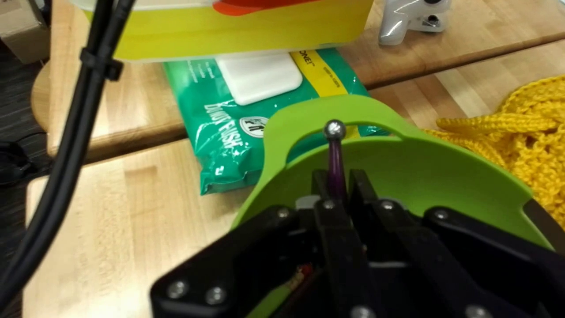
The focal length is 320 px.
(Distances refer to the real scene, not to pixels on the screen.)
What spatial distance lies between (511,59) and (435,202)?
24.6 centimetres

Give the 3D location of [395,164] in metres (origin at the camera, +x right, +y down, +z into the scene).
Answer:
(0.071, 0.004, 0.203)

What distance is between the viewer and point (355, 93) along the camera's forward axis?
0.267m

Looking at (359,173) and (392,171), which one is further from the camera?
(392,171)

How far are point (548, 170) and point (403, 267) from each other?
0.178 m

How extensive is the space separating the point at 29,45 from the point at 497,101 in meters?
1.711

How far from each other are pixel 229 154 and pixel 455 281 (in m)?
0.176

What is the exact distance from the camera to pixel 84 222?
25.0 cm

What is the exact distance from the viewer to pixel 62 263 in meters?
0.236

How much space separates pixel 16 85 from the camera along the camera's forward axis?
59.30 inches

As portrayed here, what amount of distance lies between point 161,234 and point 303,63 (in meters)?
0.185

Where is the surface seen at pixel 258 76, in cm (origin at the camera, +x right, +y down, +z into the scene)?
(-2.1, -6.9, 27.1)

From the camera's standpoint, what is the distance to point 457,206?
0.207 metres

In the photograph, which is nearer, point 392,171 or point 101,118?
point 392,171

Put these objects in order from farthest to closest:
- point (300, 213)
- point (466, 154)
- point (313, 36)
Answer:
point (313, 36) > point (466, 154) > point (300, 213)

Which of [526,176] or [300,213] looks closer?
[300,213]

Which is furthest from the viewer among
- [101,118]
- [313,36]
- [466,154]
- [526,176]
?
[101,118]

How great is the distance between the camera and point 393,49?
355mm

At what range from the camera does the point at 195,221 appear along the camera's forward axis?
0.253 m

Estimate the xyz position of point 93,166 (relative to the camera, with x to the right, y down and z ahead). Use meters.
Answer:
(-0.160, 0.006, 0.274)

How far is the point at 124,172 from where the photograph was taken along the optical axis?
0.890 ft

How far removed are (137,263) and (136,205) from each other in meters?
0.045

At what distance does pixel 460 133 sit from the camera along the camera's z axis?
0.877ft
